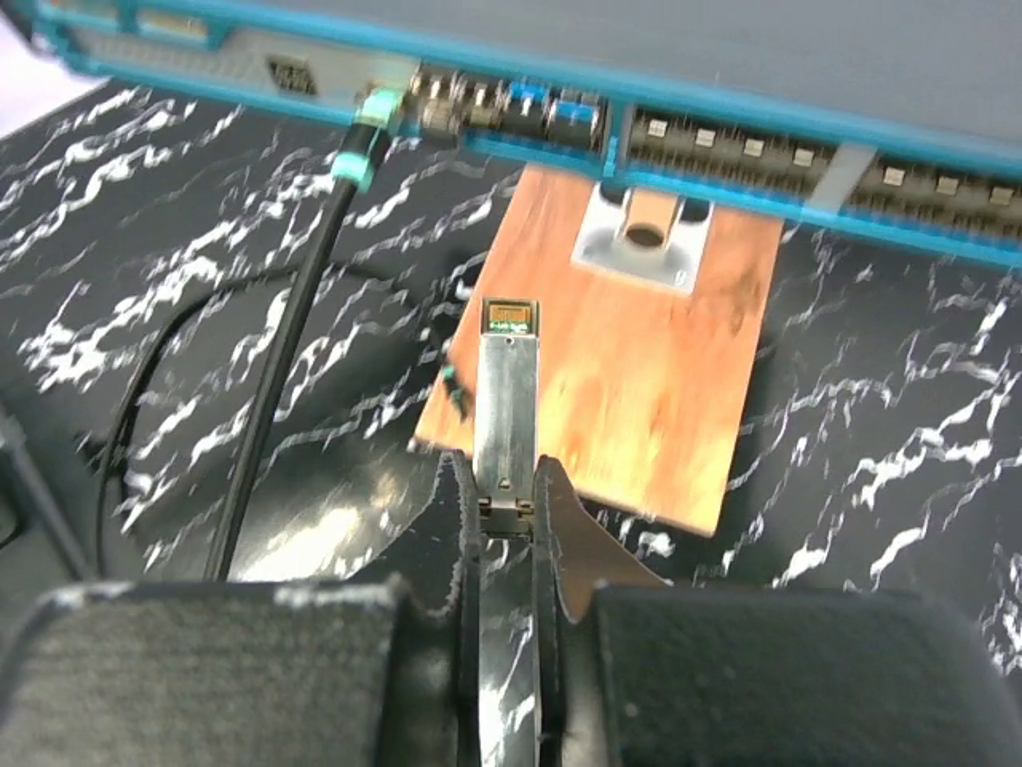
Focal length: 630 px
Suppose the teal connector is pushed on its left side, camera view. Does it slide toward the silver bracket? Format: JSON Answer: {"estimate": "yes"}
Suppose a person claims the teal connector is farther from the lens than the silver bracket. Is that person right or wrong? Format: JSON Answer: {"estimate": "wrong"}
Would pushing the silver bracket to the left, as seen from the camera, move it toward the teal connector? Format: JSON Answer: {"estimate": "yes"}
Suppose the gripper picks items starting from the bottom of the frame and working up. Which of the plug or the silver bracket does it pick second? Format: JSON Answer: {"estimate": "the silver bracket"}
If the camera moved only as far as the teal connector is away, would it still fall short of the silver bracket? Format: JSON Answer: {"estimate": "yes"}
